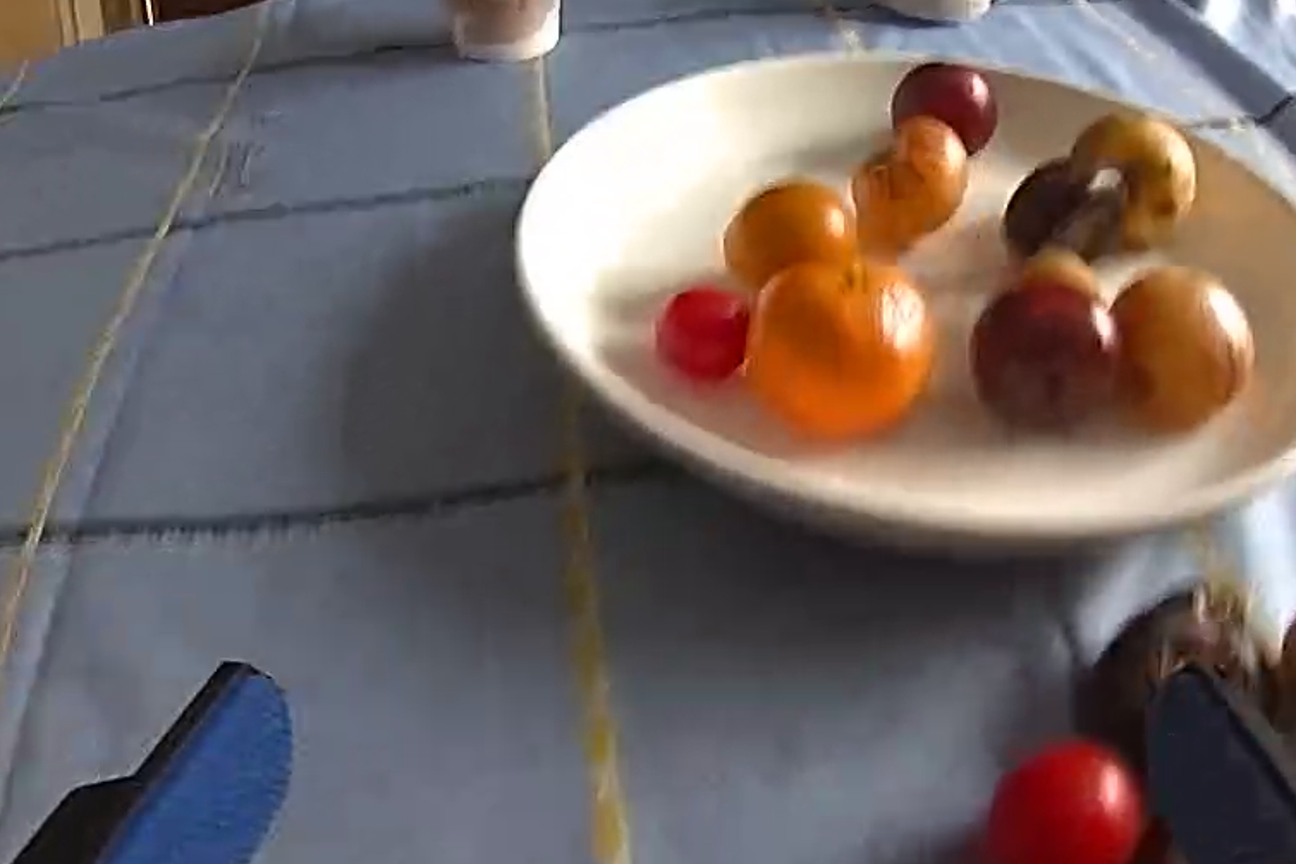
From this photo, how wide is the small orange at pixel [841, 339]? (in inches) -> 1.8 inches wide.
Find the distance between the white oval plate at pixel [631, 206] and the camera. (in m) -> The white oval plate at pixel [631, 206] sits about 0.343 meters away.
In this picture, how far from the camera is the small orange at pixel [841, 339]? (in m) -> The camera is 0.249 meters from the small orange at pixel [841, 339].
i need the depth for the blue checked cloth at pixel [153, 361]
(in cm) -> That's 31.0 centimeters.
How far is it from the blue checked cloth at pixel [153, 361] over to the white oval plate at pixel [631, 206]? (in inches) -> Best guess: 6.6 inches.
